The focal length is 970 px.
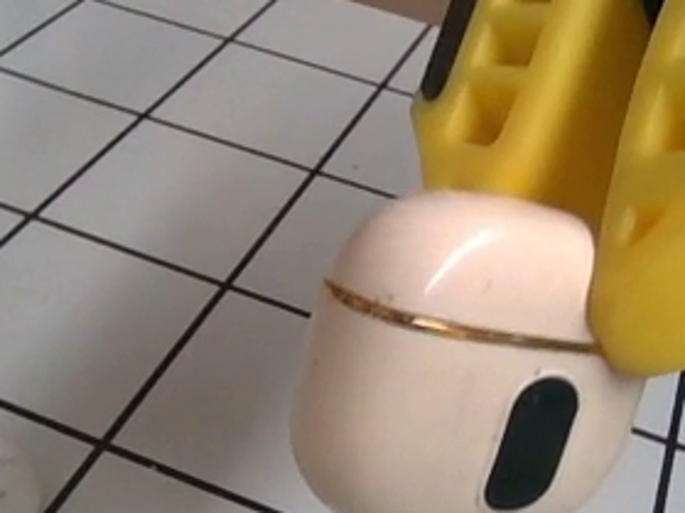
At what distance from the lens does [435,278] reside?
0.363 feet

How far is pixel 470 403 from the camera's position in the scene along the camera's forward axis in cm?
11.4

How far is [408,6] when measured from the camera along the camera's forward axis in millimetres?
716

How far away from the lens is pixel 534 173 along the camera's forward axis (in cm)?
13.9

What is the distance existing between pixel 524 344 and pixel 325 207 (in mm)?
369

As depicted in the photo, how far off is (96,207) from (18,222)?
0.036 m

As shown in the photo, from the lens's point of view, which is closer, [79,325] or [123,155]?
[79,325]

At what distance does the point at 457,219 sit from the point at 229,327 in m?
0.305

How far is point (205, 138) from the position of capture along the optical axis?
0.517 metres

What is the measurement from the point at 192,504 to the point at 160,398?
0.051m

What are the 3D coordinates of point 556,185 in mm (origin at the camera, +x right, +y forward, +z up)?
(31, 143, 10)

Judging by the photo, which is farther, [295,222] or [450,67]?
[295,222]

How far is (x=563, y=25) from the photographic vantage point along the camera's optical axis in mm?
143

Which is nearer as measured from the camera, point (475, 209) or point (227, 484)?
point (475, 209)

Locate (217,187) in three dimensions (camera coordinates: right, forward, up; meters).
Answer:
(-0.061, 0.485, 0.033)

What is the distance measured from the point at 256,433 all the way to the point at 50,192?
0.577 feet

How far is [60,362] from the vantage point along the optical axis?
387mm

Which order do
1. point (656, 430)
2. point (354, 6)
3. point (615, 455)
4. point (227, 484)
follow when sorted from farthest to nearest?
point (354, 6) → point (656, 430) → point (227, 484) → point (615, 455)

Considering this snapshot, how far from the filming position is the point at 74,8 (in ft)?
2.008

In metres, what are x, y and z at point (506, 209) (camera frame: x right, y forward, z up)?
(0.020, 0.118, 0.006)

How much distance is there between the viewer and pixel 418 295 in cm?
11.0

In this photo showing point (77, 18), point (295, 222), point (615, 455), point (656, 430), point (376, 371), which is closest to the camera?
point (376, 371)

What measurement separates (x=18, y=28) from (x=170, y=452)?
33.3cm
